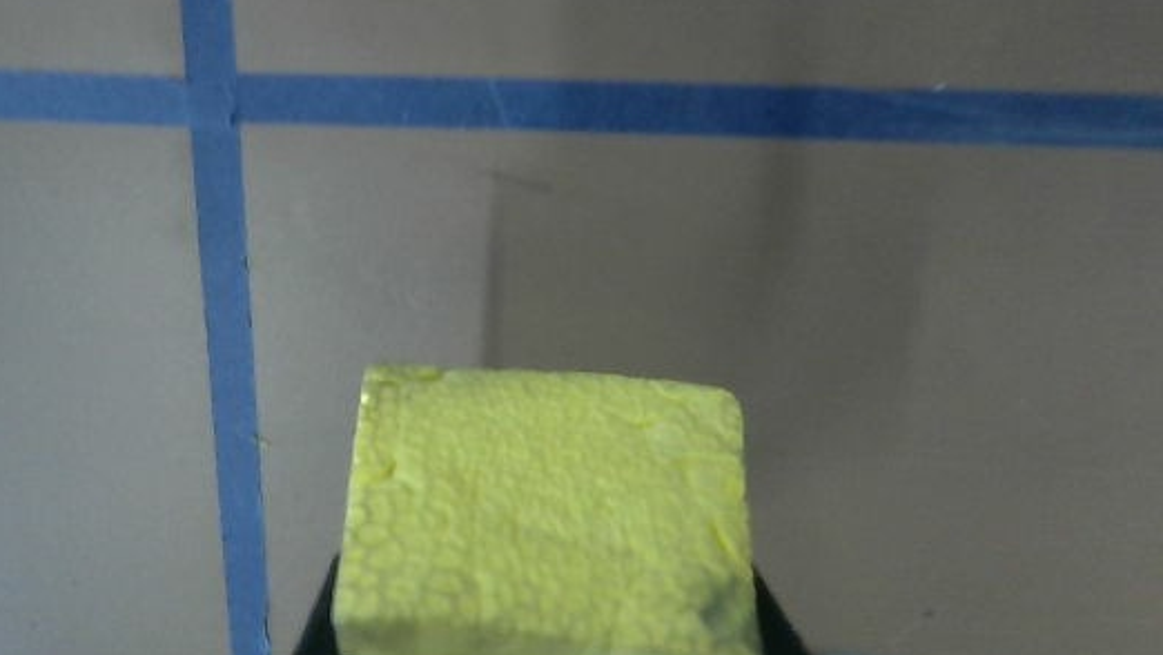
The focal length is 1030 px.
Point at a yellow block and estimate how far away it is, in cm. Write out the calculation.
Pixel: (546, 575)
Edge pixels: (341, 561), (749, 561)
Size in the image = 749 - 341 = 408 px
Physical size ~ 5.3 cm
Depth = focal length * physical size / size in the image = 1030 * 5.3 / 408 = 13.4 cm
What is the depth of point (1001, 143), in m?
0.179
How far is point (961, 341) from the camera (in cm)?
19.3
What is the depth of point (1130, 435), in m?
0.196
